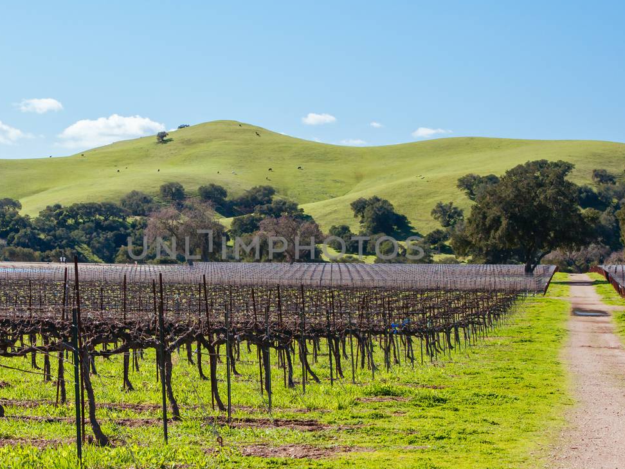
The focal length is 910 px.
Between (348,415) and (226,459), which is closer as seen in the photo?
(226,459)

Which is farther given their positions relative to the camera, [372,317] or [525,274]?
[525,274]

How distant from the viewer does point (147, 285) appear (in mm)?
53630

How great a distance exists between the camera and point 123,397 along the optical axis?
735 inches

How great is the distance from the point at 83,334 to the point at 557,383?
11.0 m

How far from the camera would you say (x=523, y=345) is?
31469 millimetres

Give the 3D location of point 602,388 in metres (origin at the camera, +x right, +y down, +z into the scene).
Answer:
(6.25, 3.34, 20.02)

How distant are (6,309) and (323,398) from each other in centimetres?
1691

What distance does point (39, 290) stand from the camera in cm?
4897

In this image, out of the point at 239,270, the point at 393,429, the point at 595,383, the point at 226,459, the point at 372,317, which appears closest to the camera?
the point at 226,459

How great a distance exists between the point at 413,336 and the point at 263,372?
642 inches

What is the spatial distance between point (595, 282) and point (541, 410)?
65.4 metres

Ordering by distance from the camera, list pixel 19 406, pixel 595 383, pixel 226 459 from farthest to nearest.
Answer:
1. pixel 595 383
2. pixel 19 406
3. pixel 226 459

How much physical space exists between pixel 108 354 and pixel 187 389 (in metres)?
2.43

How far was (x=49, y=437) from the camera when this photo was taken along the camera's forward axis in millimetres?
14051

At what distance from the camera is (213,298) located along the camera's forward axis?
135 ft

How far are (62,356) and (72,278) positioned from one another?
150 feet

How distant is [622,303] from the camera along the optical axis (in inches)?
2177

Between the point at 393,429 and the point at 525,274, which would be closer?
the point at 393,429

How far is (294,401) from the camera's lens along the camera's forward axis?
17.9 metres

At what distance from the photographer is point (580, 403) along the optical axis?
703 inches

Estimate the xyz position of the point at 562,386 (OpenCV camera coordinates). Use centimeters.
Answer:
(551, 336, 2042)

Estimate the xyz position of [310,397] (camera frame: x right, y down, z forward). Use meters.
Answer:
(-0.05, 3.34, 18.76)
